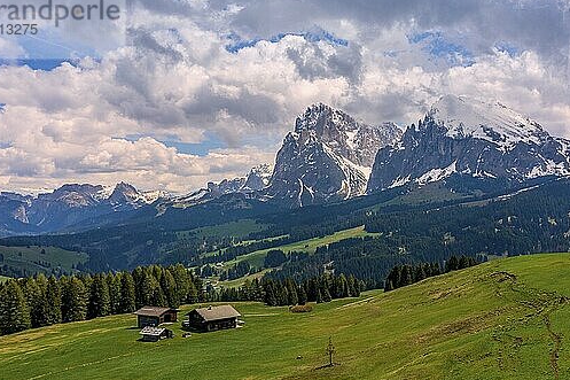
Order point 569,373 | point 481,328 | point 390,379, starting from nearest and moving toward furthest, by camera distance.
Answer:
point 569,373 → point 390,379 → point 481,328

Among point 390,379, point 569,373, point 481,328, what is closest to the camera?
point 569,373

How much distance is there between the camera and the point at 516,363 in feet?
166

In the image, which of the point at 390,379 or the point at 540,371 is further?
the point at 390,379

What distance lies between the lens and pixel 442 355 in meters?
59.4

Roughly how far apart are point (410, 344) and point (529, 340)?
57.1 feet

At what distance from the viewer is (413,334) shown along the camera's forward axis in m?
76.7

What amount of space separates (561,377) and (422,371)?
14.1 metres

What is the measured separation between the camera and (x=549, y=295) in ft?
255

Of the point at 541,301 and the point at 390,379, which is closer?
the point at 390,379

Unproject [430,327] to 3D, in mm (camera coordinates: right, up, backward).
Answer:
(20968, -19833, -77928)

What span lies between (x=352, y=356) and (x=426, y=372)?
19.6 metres

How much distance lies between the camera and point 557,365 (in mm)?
48038

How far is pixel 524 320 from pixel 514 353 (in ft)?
44.6

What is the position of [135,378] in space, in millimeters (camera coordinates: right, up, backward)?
(-21612, -27321, -79299)

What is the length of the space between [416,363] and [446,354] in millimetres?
3396

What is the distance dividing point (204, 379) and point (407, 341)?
2781 centimetres

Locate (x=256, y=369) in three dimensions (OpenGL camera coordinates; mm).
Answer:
(-3972, -24882, -75595)

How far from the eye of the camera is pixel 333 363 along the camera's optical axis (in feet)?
233

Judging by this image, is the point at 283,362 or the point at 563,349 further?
the point at 283,362

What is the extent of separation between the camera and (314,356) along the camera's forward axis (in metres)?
78.3

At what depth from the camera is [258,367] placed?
7615cm

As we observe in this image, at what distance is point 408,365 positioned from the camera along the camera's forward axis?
60.1 metres
